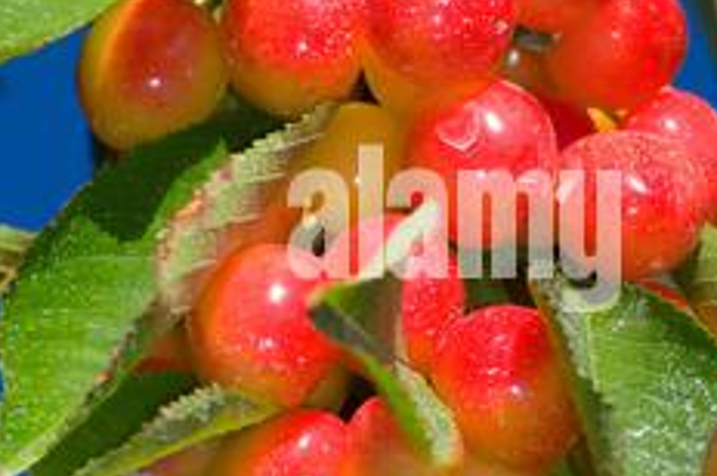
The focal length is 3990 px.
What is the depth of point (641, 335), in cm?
56.5
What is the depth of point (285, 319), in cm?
56.7
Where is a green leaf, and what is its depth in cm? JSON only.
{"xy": [641, 406], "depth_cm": 54.8}
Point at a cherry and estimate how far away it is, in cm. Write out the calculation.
Location: (489, 165)
Opposite edges: (471, 97), (514, 242)
Span in pixels = √((514 − 471)² + (242 − 97)²) = 151 px
Physical span ≈ 2.2 cm
Distance = focal length × physical span / span in pixels = 3990 × 2.2 / 151 = 58.1 cm
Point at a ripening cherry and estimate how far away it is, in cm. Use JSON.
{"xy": [295, 32], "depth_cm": 58.3}
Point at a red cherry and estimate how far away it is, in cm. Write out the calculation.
Location: (508, 387)
Opposite edges: (471, 313), (545, 465)
Span in pixels = √((545 − 471)² + (465 − 313)²) = 169 px
Physical span ≈ 2.4 cm
Distance = focal length × physical span / span in pixels = 3990 × 2.4 / 169 = 56.7 cm
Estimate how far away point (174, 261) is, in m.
0.563
